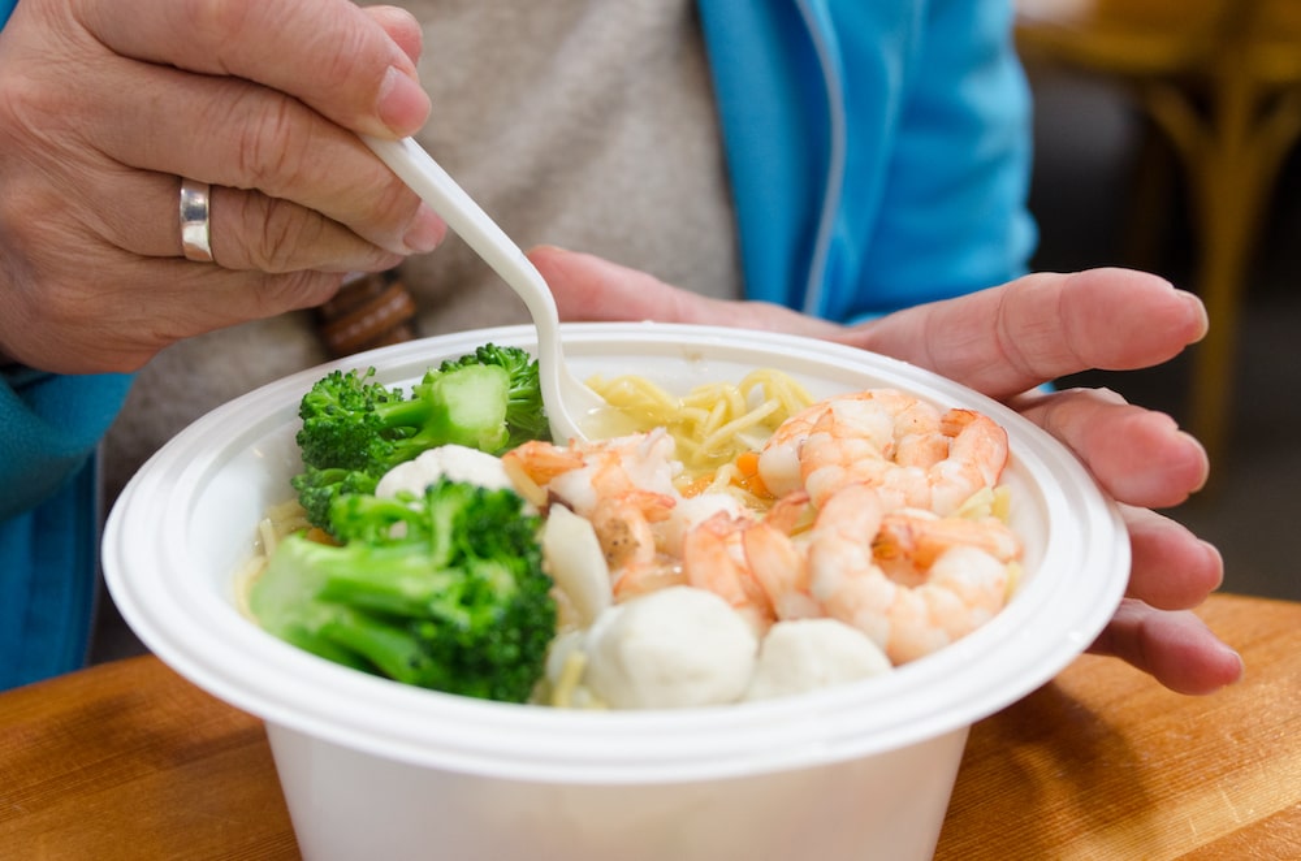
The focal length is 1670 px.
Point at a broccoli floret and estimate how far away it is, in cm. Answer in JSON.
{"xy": [419, 591], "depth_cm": 29.2}
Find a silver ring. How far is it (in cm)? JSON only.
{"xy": [195, 221], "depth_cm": 35.3}
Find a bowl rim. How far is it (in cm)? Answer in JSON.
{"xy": [610, 736], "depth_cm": 27.0}
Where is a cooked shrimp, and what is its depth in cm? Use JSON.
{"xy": [919, 468], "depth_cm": 35.0}
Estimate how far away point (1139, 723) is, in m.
0.362
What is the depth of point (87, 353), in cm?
38.5
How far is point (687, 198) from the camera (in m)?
0.526
